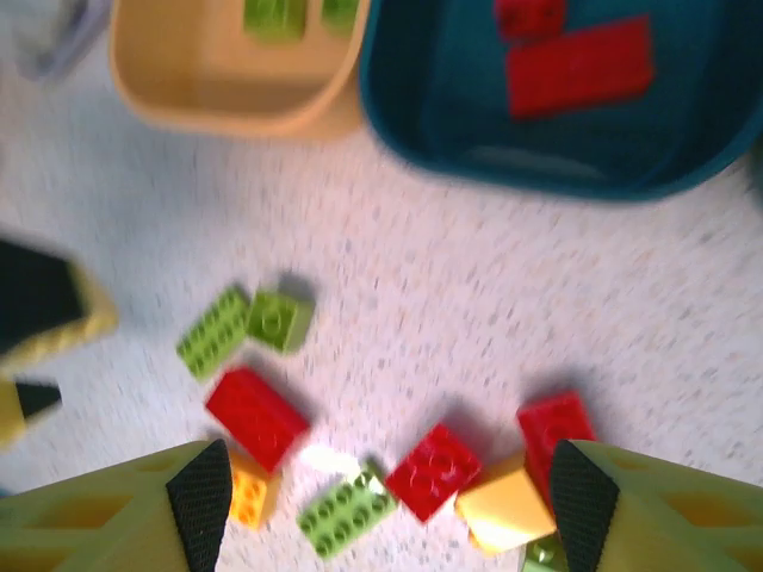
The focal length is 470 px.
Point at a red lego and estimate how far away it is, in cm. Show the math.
Location: (441, 467)
Edges: (411, 452), (453, 494)
Size in the image = √((453 - 411)² + (494 - 452)²) = 59 px
True size ≈ 3.0 cm
Depth = focal length · true size / size in the image = 470 · 3.0 / 59 = 23.9 cm
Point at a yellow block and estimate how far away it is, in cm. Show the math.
Location: (504, 511)
Edges: (467, 524), (538, 492)
Size in the image = √((538 - 467)² + (524 - 492)²) = 78 px
True size ≈ 3.9 cm
Depth = focal length · true size / size in the image = 470 · 3.9 / 78 = 23.5 cm
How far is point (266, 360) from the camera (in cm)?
30.8
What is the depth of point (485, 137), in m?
0.258
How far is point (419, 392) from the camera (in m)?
0.273
